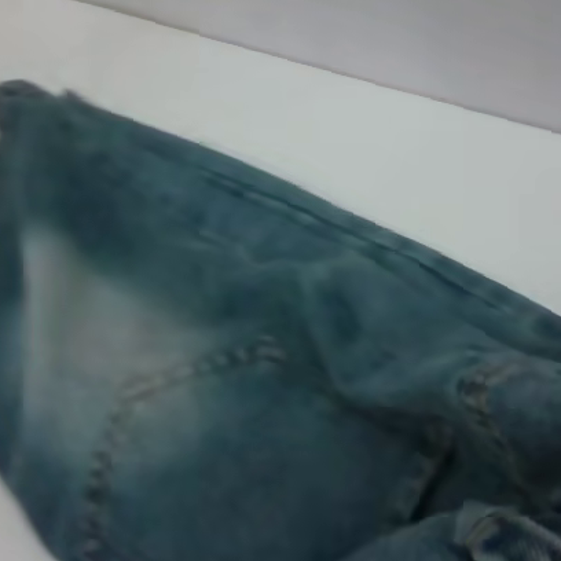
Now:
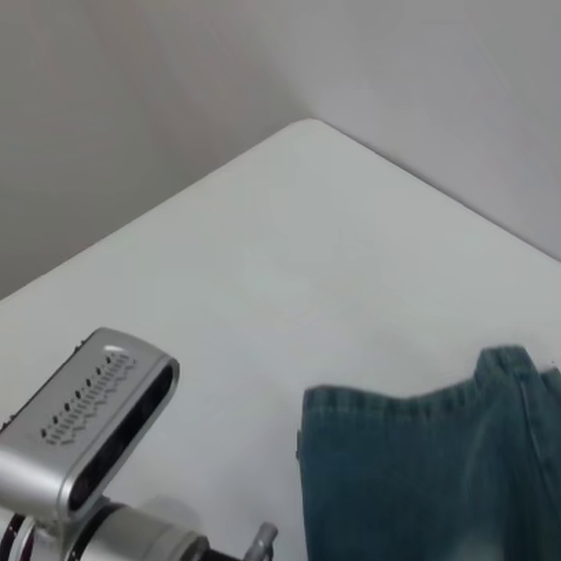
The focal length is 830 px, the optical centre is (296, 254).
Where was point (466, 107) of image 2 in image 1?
out of view
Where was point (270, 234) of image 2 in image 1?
out of view
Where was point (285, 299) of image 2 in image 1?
out of view
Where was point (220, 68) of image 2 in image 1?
out of view
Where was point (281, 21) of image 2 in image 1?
out of view
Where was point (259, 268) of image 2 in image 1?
out of view
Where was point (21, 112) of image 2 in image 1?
out of view
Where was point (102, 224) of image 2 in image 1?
out of view
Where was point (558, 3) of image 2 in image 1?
out of view
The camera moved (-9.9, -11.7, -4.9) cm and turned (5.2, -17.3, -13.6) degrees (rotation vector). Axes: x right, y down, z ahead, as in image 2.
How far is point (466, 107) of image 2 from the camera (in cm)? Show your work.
In image 1: out of view, so can't triangulate
Depth ≈ 62.3 cm
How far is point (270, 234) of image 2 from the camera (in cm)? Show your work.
In image 1: out of view, so can't triangulate
Depth ≈ 78.5 cm
